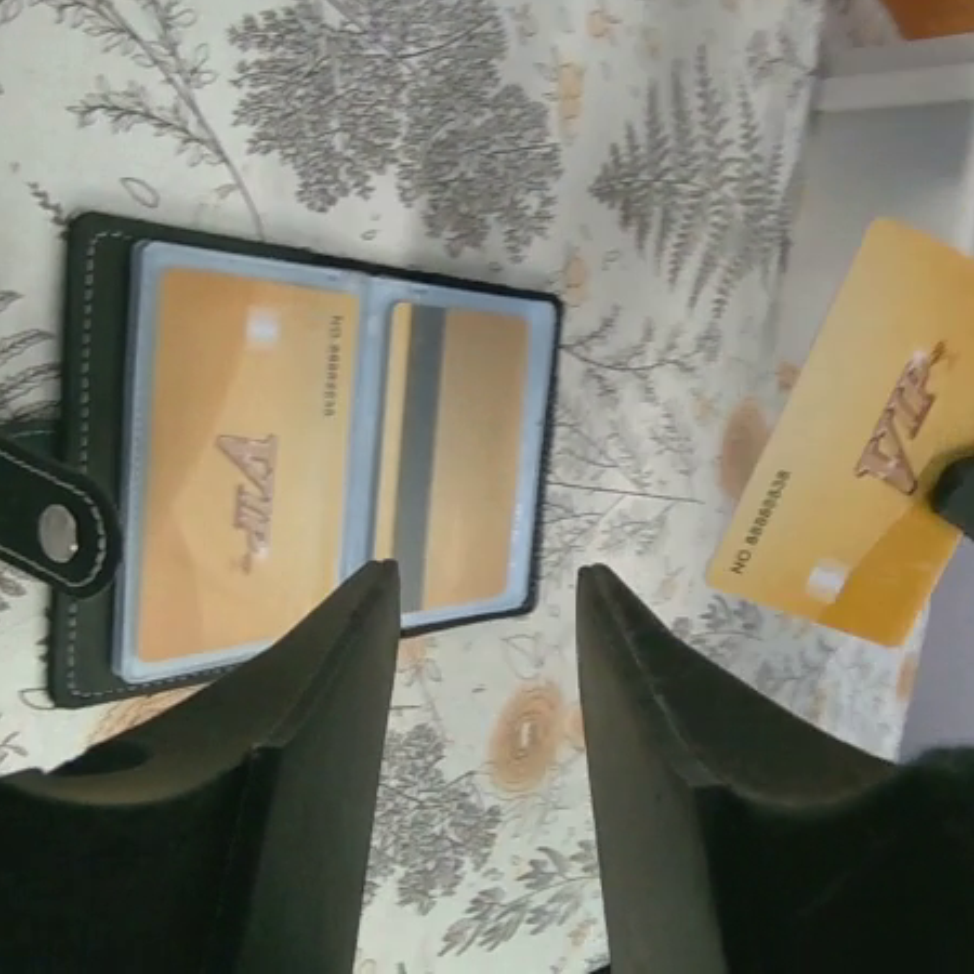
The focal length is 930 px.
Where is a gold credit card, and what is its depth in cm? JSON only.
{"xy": [252, 334], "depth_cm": 21.0}
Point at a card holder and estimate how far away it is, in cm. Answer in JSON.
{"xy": [74, 498], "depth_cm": 15.2}
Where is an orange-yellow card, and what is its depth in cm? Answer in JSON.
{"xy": [940, 336], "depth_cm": 19.4}
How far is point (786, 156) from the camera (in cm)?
41.5
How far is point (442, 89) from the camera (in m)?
0.25
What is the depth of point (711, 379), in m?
0.39
